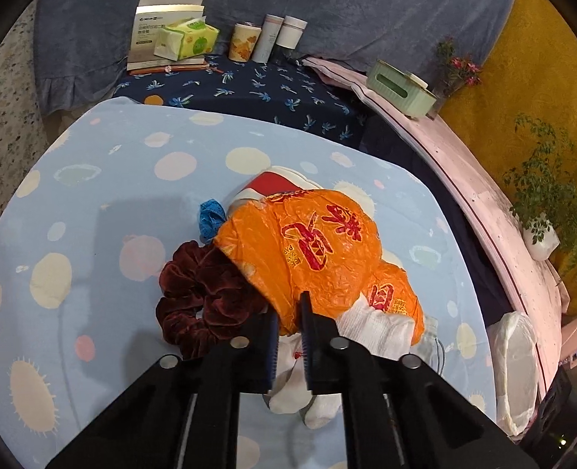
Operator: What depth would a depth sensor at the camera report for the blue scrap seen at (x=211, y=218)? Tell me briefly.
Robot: 0.177 m or so.
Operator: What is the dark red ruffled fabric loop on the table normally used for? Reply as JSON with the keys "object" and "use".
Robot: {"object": "scrunchie", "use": "tying back hair"}
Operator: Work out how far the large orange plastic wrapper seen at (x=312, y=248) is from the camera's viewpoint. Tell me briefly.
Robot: I'd estimate 0.146 m.
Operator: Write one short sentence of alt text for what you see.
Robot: A black gripper reaches towards an orange plastic wrapper in a pile of items on a spotted table.
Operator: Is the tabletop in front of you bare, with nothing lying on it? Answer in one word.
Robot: No
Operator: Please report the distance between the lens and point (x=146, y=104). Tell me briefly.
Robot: Depth: 0.297 m.
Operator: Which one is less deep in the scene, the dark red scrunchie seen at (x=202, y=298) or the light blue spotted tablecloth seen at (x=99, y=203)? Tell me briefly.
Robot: Pretty sure it's the dark red scrunchie.
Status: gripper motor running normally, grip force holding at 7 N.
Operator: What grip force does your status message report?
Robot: 7 N
